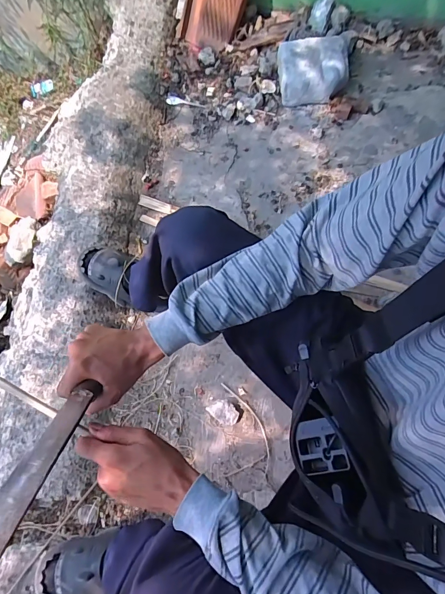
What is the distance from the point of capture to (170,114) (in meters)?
1.338

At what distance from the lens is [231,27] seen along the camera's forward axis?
1480 mm

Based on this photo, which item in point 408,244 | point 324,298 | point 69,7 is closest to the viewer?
point 408,244

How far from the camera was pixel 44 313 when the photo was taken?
0.950 meters

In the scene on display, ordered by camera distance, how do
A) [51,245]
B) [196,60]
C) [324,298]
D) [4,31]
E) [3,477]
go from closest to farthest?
[324,298], [3,477], [51,245], [196,60], [4,31]

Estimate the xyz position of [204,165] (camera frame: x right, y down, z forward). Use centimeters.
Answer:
(-6.4, -45.0, 124.9)

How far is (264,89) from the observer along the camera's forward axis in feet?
4.398

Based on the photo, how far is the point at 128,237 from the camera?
3.679 ft

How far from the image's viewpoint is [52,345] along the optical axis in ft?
2.985

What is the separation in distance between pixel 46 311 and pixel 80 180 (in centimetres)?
44.7

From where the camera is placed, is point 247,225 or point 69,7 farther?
point 69,7

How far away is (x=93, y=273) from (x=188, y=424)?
477mm

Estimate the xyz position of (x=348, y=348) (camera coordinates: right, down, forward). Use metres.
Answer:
(0.139, 0.058, 0.402)

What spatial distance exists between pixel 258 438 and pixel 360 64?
1.384 meters

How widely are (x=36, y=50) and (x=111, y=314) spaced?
67.51 inches

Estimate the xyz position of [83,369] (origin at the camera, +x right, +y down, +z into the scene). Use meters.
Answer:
(-0.168, 0.087, 0.419)

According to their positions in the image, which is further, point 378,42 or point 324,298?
point 378,42

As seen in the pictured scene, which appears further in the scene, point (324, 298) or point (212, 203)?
point (212, 203)

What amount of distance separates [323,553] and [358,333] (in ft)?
0.787

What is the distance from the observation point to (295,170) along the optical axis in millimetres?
1243

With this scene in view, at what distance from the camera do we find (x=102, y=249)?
1006mm

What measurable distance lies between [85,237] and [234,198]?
49.2cm

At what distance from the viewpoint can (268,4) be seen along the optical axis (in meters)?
1.524
